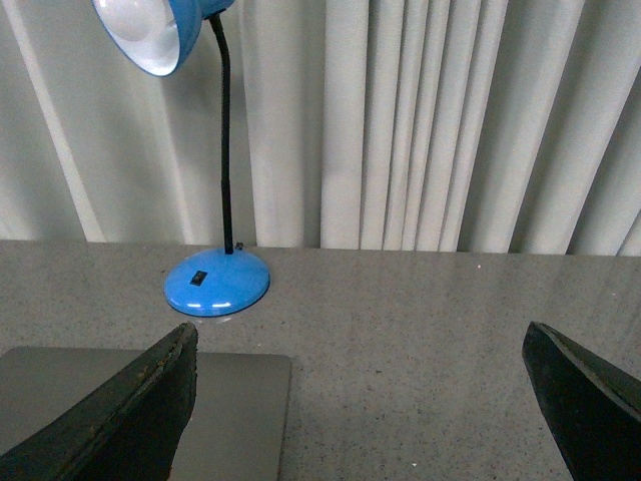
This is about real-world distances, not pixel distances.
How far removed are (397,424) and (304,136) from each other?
0.389 meters

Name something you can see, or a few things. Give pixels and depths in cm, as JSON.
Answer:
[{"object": "blue shade", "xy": [155, 30], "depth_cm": 36.1}]

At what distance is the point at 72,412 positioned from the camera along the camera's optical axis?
0.066 metres

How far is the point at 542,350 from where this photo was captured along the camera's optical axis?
94mm

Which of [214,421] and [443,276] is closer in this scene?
[214,421]

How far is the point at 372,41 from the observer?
466mm

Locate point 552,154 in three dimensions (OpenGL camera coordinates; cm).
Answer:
(33.4, 13.1, -57.1)

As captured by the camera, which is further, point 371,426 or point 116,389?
point 371,426

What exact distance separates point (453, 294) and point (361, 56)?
324 mm

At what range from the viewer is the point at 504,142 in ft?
1.816

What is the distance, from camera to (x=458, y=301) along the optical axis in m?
0.525

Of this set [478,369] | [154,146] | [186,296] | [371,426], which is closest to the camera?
[371,426]

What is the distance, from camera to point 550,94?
49.0 cm

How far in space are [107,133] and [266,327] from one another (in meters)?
0.375

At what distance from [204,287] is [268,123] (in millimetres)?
230

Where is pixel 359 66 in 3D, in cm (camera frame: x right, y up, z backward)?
(4.5, 21.4, -47.5)

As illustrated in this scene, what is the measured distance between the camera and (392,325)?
48.3 cm

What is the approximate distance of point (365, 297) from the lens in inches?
20.95
